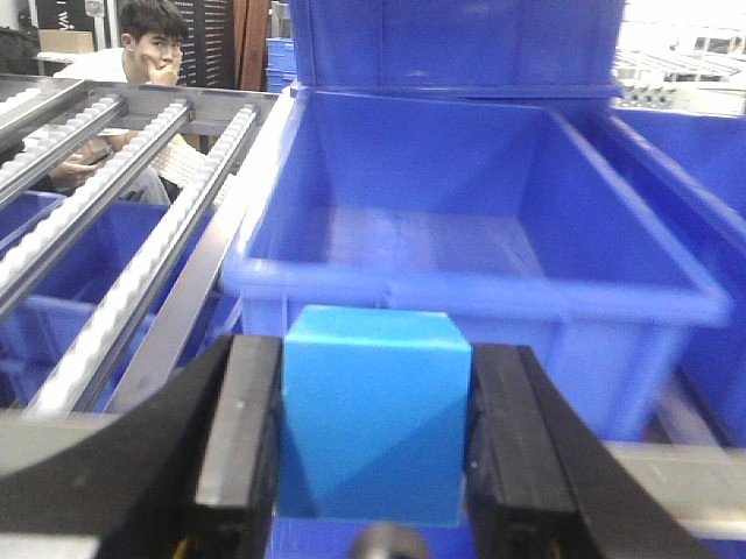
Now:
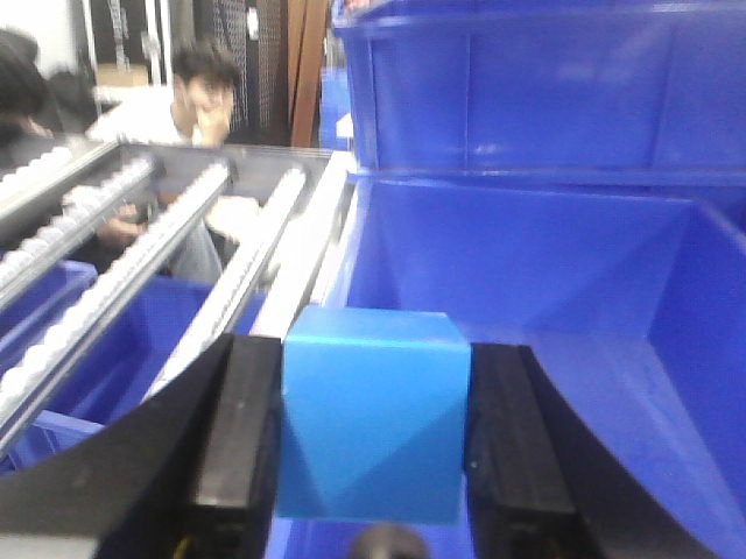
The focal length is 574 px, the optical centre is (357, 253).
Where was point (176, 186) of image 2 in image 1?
[138, 121]
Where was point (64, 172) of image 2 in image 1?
[36, 107]
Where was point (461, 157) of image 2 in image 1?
[378, 77]
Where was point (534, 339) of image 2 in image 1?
[436, 219]
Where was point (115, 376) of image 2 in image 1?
[88, 292]
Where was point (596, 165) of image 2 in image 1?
[477, 83]
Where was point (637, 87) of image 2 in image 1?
[503, 22]
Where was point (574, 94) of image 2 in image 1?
[459, 27]
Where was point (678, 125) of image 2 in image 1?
[534, 51]
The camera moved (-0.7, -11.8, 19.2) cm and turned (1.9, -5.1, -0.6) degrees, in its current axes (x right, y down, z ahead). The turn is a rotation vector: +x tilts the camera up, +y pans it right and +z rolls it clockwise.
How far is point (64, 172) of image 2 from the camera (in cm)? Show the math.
In image 1: (36, 107)
Lens distortion: small
With the camera's turn undone = (36, 107) rotated by (-1.9, 5.1, 0.6) degrees = (104, 130)
Parallax in y = 130 − 172 = -42 px
Pixels from centre = 130 − 253 = -123 px
Depth = (focal length × move down − pixels from centre × move ahead) ÷ parallax = (574 × (-11.8) − (-123) × 19.2) ÷ (-42) = (-6773.2 − (-2361.6)) ÷ (-42) = -4411.6 ÷ (-42) = 105.0 cm
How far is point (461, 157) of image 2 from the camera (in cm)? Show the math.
In image 1: (378, 77)
Lens distortion: small
With the camera's turn undone = (378, 77) rotated by (-1.9, 5.1, 0.6) degrees = (431, 97)
Parallax in y = 97 − 157 = -60 px
Pixels from centre = 97 − 253 = -156 px
Depth = (focal length × move down − pixels from centre × move ahead) ÷ parallax = (574 × (-11.8) − (-156) × 19.2) ÷ (-60) = (-6773.2 − (-2995.2)) ÷ (-60) = -3778 ÷ (-60) = 63.0 cm
